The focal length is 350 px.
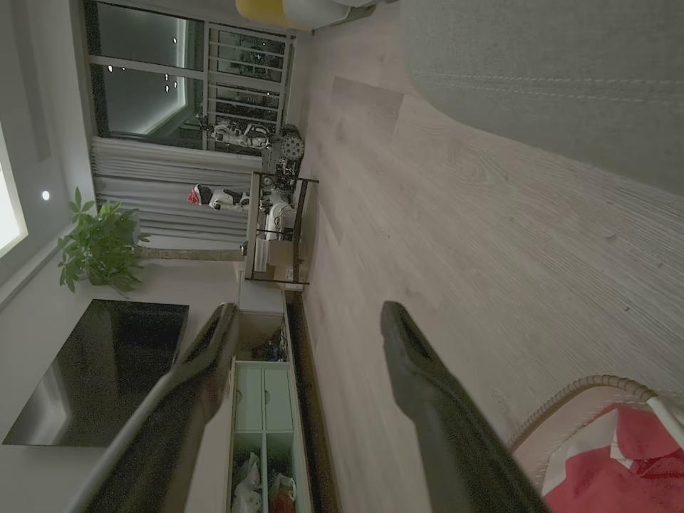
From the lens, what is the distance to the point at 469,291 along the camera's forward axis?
0.81 meters

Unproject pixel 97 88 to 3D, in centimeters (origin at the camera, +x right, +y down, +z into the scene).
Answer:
(-246.1, -169.8, 335.8)

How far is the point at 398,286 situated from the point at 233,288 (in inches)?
88.82

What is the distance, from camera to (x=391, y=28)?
135.1 cm

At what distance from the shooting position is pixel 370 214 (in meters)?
1.46

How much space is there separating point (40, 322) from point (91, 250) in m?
0.63

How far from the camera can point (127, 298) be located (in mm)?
2724

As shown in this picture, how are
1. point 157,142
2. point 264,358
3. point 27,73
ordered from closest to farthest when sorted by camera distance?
point 264,358
point 27,73
point 157,142

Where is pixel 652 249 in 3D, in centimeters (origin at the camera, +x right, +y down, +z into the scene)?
(38.0, -0.8, 46.9)

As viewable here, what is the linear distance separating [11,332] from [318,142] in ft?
8.43

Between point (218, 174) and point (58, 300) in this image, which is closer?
point (58, 300)

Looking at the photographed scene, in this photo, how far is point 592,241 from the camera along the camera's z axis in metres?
0.55

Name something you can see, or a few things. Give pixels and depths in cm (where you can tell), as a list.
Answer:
- rack [275, 229]
- low cabinet [262, 412]: 174.9 cm
- dark screen [100, 370]: 203.3 cm
- plant [97, 245]: 266.1 cm
- basket [586, 388]: 38.6 cm

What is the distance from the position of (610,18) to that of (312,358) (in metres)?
2.29

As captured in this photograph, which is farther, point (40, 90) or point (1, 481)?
point (40, 90)

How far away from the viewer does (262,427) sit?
1682 millimetres

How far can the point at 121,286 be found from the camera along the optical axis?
2.78m

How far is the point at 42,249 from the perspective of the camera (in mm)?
3164
